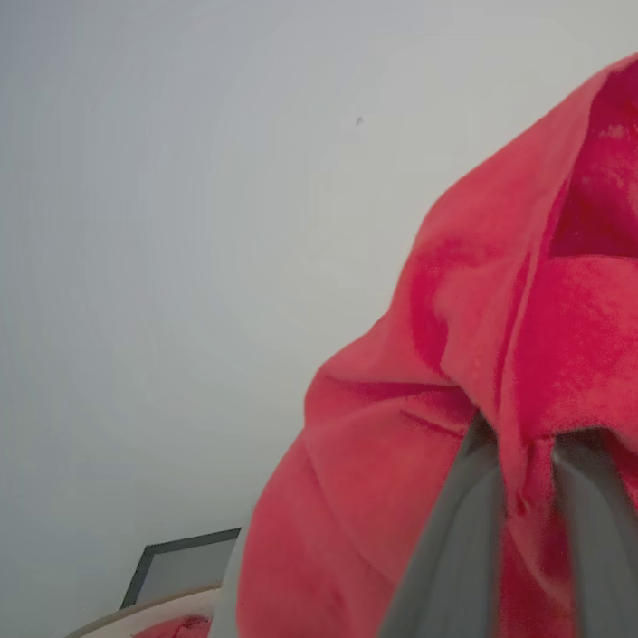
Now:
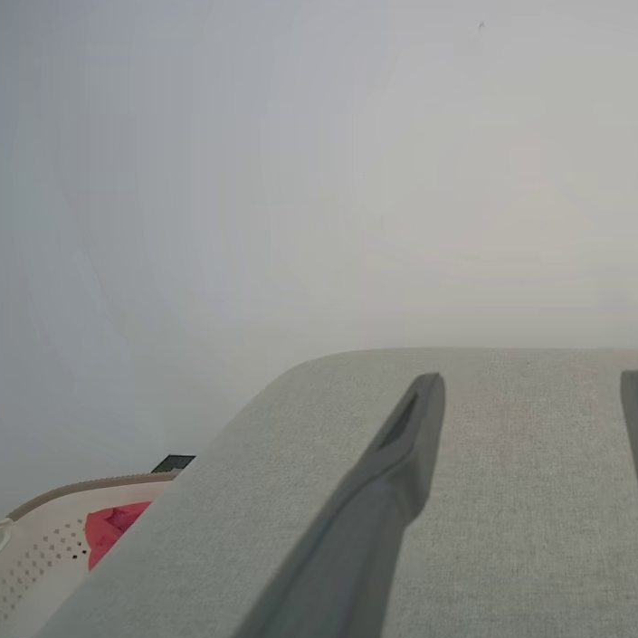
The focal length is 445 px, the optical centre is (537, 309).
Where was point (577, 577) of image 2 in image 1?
out of view
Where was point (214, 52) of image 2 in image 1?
[109, 192]
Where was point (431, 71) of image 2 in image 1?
[365, 190]
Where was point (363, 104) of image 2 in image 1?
[294, 227]
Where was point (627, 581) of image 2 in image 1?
out of view
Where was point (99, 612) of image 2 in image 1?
out of view
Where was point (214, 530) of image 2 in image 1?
out of view
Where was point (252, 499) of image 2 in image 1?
out of view
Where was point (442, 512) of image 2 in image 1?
out of view
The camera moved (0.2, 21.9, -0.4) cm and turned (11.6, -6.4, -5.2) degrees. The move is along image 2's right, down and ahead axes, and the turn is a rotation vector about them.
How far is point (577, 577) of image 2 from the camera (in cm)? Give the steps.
Match in image 1: out of view, so can't triangulate
Depth ≈ 24.2 cm
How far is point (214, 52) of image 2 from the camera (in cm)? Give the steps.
Match in image 1: (109, 192)
Lens distortion: too large to triangulate
Depth ≈ 46.1 cm
